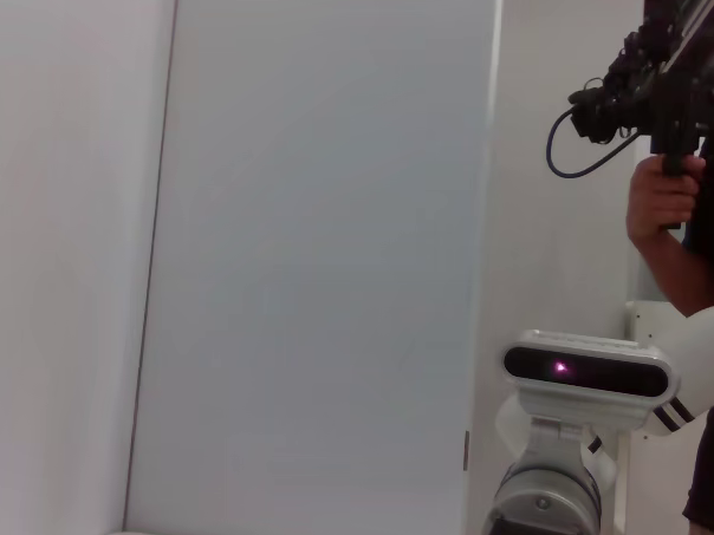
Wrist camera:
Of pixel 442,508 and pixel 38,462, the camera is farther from pixel 442,508.
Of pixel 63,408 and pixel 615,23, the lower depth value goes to pixel 63,408.
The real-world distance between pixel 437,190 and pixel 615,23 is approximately 997 mm.
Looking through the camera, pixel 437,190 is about 776 mm away.
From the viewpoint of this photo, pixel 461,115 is 777 mm away.
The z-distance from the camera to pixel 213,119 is 827 mm.
